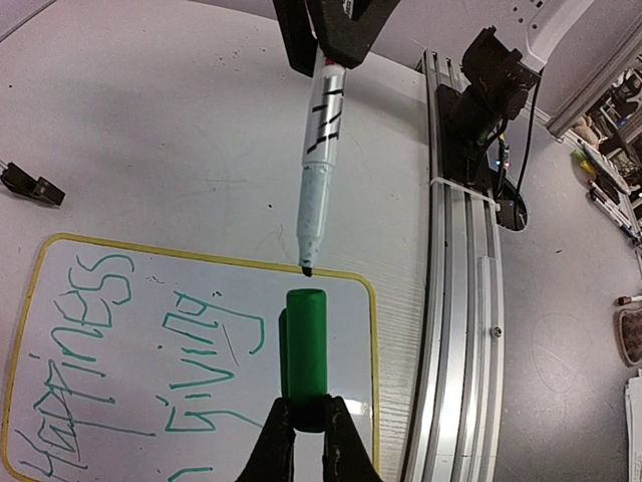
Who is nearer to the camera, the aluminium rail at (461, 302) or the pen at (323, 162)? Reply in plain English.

Between the pen at (323, 162) and the aluminium rail at (461, 302), the nearer to the camera turns out to be the pen.

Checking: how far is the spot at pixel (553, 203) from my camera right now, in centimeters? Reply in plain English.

In camera coordinates, the spot at pixel (553, 203) has a depth of 43.4 centimetres.

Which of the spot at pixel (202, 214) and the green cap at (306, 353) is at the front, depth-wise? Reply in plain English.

When the spot at pixel (202, 214) and the green cap at (306, 353) are compared by distance to the camera, the closer is the green cap at (306, 353).

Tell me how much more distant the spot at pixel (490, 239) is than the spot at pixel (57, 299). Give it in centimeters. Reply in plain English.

Relative to the spot at pixel (57, 299), the spot at pixel (490, 239) is further back by 13.3 centimetres.

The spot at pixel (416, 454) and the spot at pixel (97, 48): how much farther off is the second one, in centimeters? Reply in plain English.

The extra depth of the spot at pixel (97, 48) over the spot at pixel (416, 454) is 13.5 centimetres.

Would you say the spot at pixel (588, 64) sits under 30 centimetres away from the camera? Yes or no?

No

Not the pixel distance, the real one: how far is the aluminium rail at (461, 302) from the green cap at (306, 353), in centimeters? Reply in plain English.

From the aluminium rail at (461, 302) to the green cap at (306, 353) it is 26.6 centimetres.

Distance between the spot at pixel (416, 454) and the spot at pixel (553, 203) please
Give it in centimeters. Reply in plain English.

As the crow flies, the spot at pixel (416, 454) to the spot at pixel (553, 203) is 41.7 centimetres.

